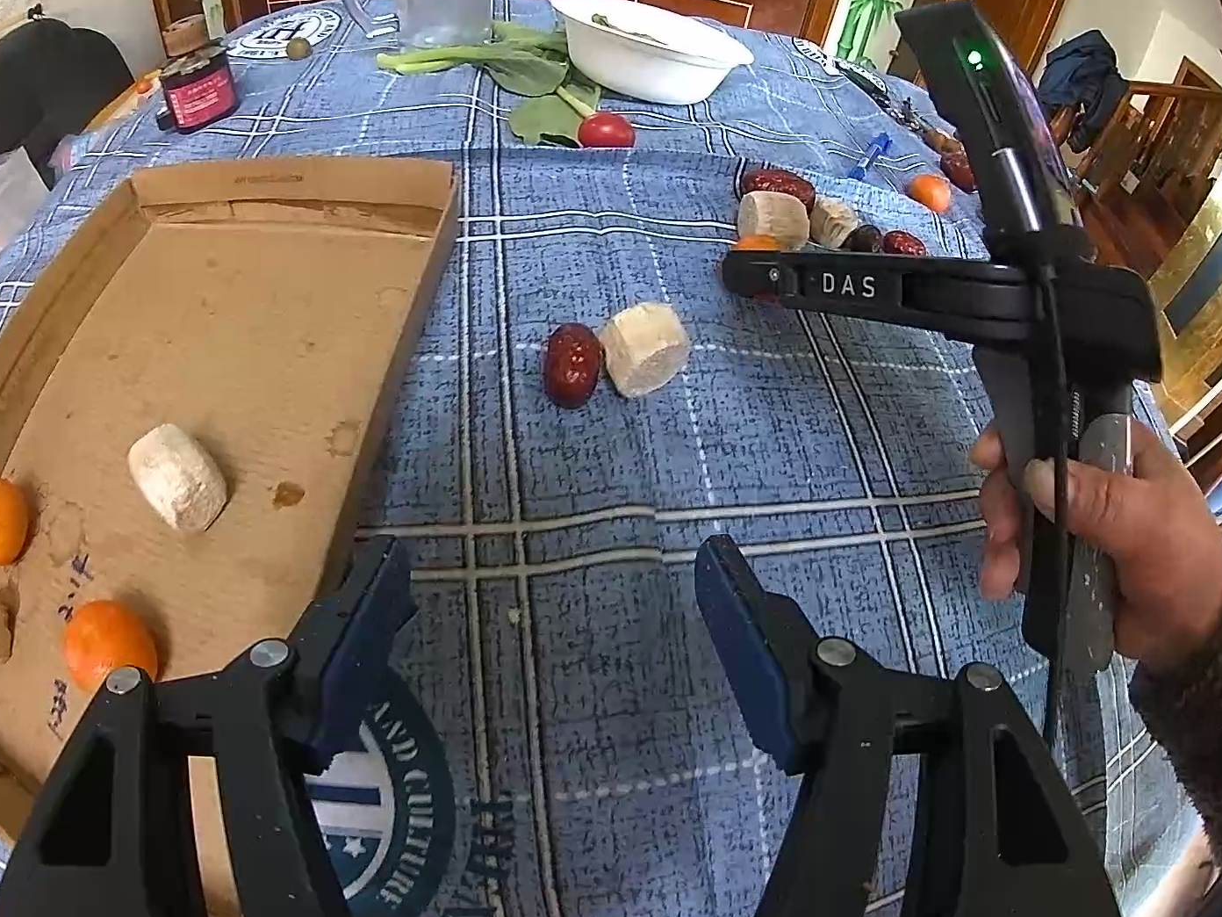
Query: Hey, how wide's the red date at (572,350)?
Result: Approx. 2.0 cm.
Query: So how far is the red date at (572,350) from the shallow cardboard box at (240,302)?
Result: Approx. 15.2 cm.
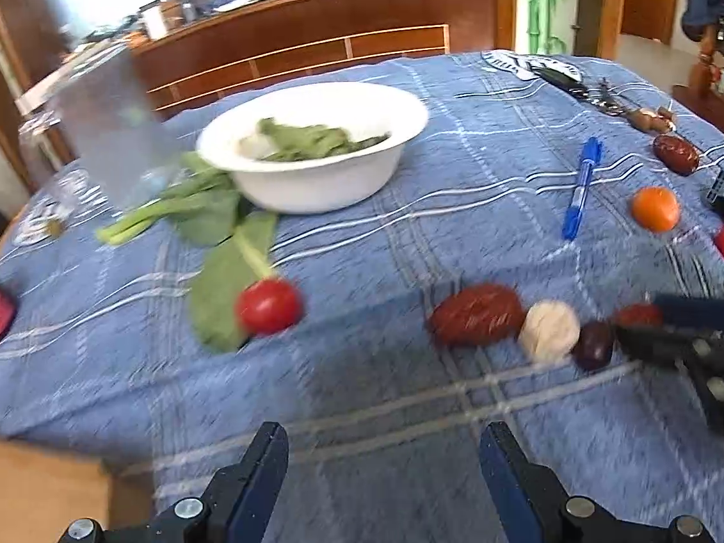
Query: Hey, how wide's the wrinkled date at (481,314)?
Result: Approx. 2.7 cm.
